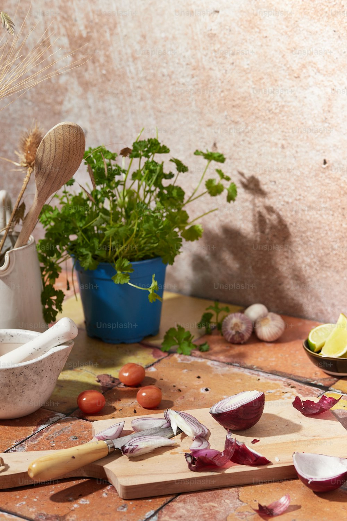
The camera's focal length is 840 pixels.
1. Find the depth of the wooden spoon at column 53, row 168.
Around 108.6 cm.
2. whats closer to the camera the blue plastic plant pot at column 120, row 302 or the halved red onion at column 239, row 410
The halved red onion.
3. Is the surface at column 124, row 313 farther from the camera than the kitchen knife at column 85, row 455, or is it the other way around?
The surface at column 124, row 313.
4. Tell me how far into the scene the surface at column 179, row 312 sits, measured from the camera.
Around 138.6 cm.
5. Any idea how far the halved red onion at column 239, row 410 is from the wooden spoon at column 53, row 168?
Around 39.4 cm.
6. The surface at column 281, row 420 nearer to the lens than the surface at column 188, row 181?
Yes.
